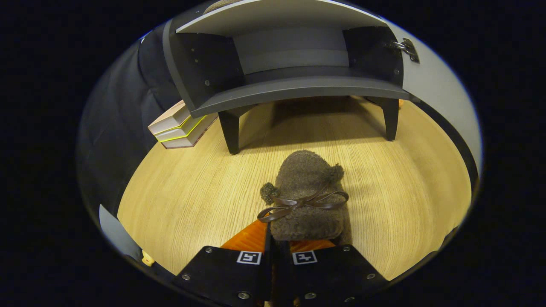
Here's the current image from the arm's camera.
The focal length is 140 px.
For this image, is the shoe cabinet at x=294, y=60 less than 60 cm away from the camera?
yes
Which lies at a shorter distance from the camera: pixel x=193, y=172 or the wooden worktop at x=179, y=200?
wooden worktop at x=179, y=200
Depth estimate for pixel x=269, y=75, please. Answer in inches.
9.3
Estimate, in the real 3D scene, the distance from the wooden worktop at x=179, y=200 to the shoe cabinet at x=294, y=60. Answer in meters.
0.480
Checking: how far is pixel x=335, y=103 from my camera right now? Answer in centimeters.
34.6
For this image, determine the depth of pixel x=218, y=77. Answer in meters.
0.205
